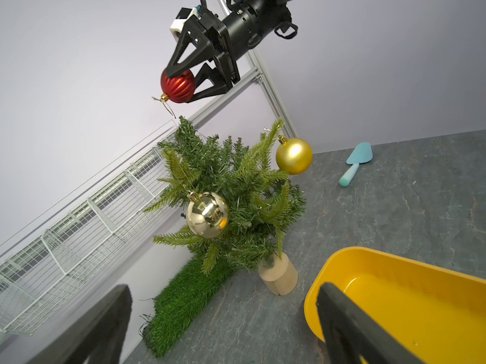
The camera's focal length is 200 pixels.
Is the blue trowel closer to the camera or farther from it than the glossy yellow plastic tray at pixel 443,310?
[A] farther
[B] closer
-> A
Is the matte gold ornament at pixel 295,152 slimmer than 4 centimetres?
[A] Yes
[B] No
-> B
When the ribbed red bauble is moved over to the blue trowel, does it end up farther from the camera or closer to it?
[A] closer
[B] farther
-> B
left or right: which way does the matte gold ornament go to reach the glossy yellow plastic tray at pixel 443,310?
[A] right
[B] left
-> A
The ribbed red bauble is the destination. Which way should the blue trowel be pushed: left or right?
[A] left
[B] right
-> A
